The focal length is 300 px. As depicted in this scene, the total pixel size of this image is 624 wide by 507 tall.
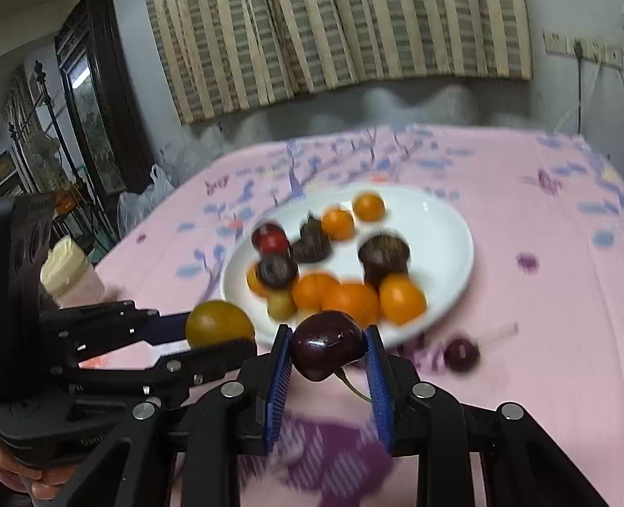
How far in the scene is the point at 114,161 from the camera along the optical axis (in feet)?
4.484

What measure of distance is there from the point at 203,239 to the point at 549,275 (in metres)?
0.456

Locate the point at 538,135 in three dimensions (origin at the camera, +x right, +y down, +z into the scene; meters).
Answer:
(0.452, -0.243, 0.441)

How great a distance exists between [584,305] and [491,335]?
0.329 feet

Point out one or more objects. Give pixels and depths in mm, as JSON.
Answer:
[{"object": "plate", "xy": [444, 229], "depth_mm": 296}, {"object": "dark cherry", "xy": [326, 345], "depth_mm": 104}]

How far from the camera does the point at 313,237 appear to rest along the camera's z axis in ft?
1.071

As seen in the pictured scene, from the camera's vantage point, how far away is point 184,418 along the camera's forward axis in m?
0.068

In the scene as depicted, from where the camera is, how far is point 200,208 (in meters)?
0.543

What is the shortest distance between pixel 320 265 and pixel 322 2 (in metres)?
0.870

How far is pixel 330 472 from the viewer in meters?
0.159

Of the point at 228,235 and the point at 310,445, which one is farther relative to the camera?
the point at 228,235

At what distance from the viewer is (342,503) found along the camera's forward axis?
0.455 feet

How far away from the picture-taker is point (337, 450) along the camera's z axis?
17.0cm

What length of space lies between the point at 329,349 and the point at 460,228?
0.742 ft

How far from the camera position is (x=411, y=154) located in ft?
1.596

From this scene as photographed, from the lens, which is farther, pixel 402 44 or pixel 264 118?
pixel 264 118

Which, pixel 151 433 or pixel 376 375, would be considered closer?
pixel 151 433

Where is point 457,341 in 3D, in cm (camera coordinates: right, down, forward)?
(10.2, 6.2, 18.7)
